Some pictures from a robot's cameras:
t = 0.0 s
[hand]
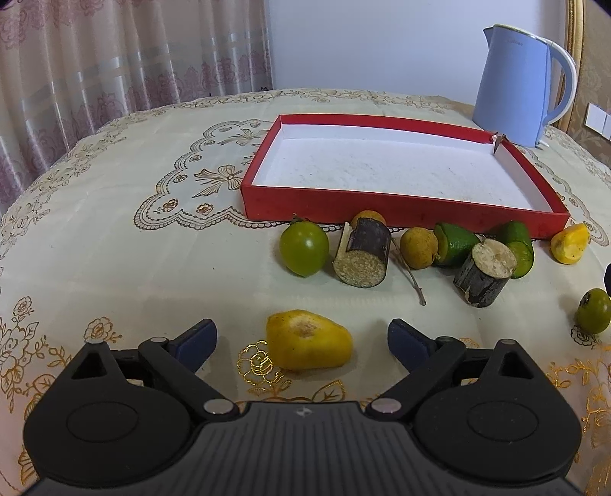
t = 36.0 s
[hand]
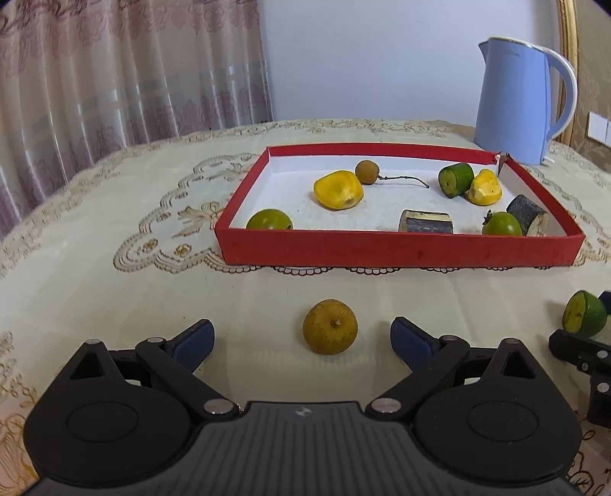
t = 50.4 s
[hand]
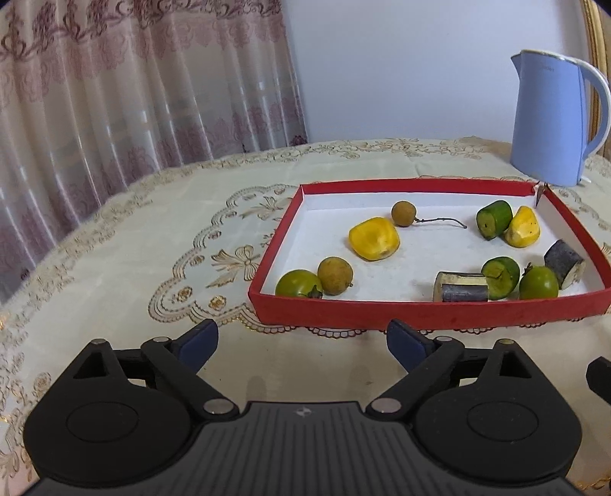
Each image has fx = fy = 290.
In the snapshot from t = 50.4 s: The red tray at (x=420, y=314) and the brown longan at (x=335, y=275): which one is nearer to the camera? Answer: red tray
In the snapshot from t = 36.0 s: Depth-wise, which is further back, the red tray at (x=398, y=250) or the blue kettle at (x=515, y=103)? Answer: blue kettle
